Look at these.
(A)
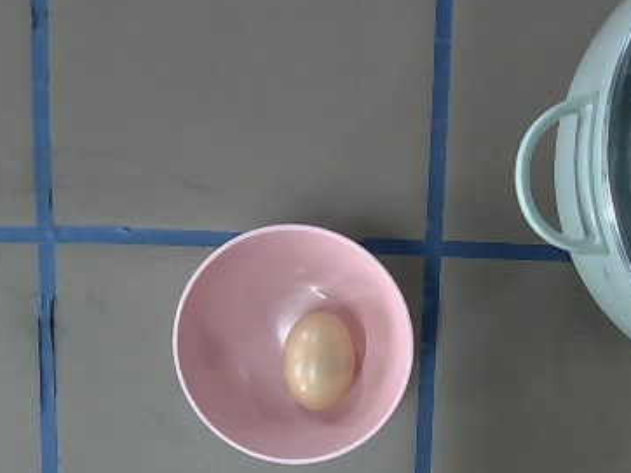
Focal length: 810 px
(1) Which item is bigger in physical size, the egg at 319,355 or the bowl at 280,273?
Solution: the bowl
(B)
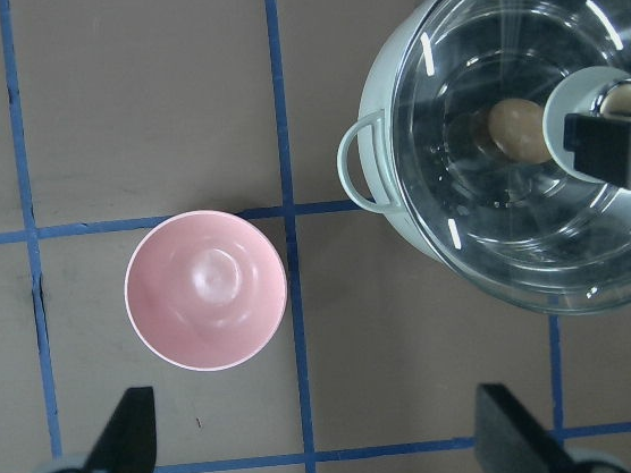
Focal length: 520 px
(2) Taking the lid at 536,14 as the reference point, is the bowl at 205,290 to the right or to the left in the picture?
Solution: left
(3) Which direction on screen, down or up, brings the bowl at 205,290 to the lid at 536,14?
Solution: up
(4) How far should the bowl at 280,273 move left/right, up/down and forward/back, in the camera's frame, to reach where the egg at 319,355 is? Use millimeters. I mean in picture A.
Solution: 24 mm right; 49 mm down; 5 mm back
